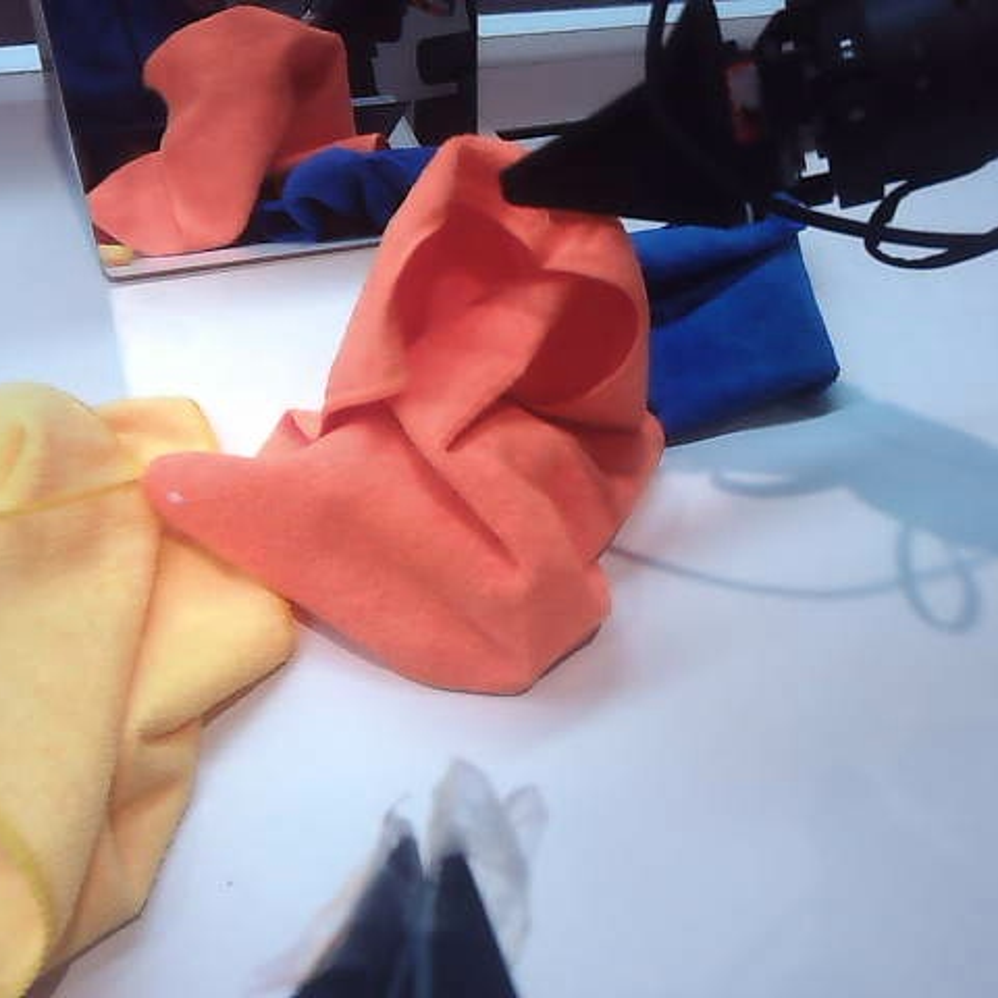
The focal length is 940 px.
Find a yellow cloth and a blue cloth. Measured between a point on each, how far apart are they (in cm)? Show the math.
Yellow cloth: pixel (53, 643), depth ≈ 29.4 cm
Blue cloth: pixel (339, 192), depth ≈ 48.6 cm
Gap in the image plane ≈ 21.0 cm
Depth gap = 48.6 - 29.4 = 19.2 cm
Distance = √(gap in the image plane² + depth gap²) = √(21.0² + 19.2²) = 28.5 cm
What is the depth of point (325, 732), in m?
0.321
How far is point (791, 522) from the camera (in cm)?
41.6
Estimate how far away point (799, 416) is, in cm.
46.4
